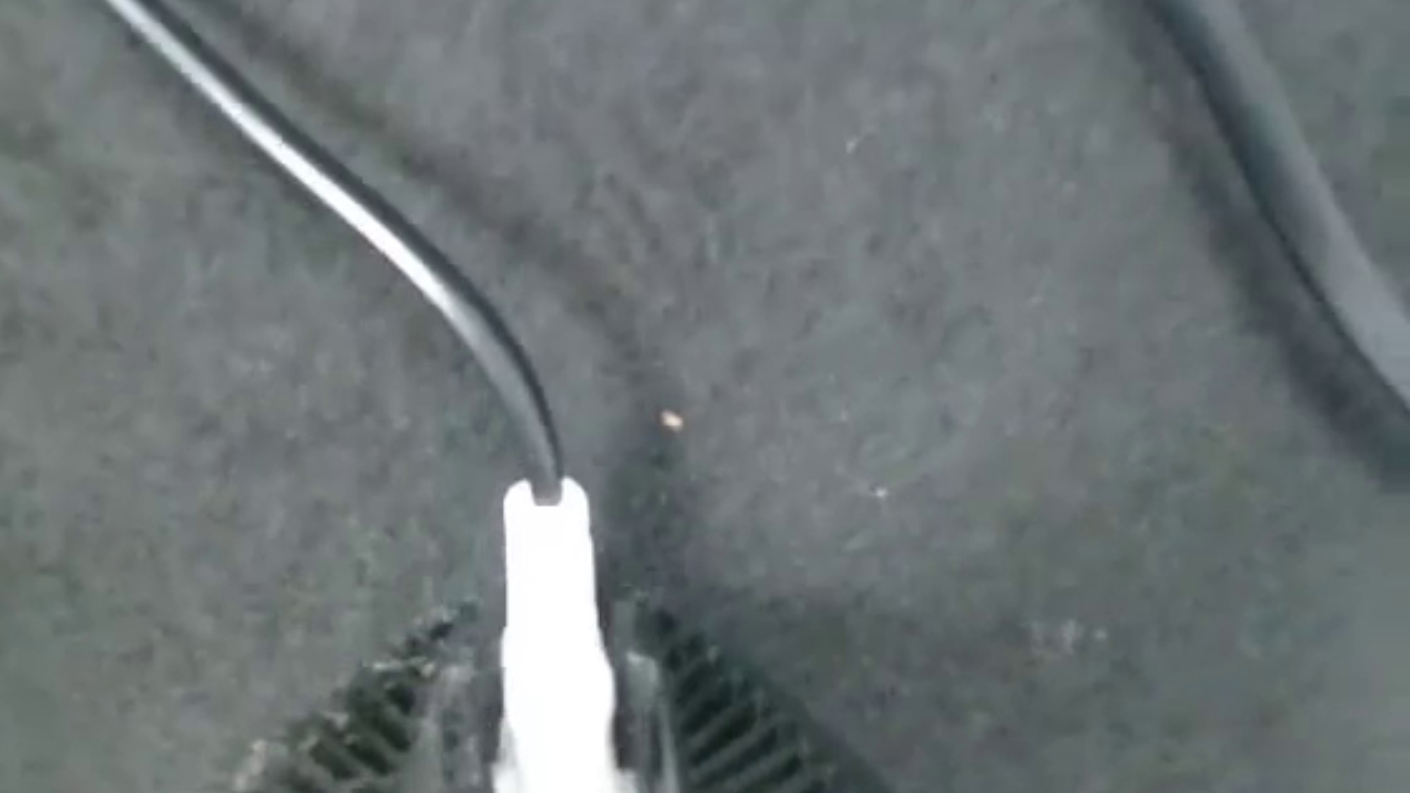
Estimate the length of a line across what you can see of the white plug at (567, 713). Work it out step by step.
Actual span ≈ 1.2 cm
Edges: (503, 723), (616, 707)
Apparent span = √((616 − 503)² + (723 − 707)²) = 114 px
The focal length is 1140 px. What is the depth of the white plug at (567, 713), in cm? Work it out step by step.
Distance = focal length × actual span / apparent span = 1140 × 1.2 / 114 = 12.0 cm
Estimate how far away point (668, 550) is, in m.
0.13
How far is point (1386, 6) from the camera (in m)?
0.11
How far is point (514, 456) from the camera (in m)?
0.12
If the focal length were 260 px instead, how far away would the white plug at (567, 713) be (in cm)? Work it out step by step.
Distance = focal length × actual span / apparent span = 260 × 1.2 / 114 = 2.7 cm
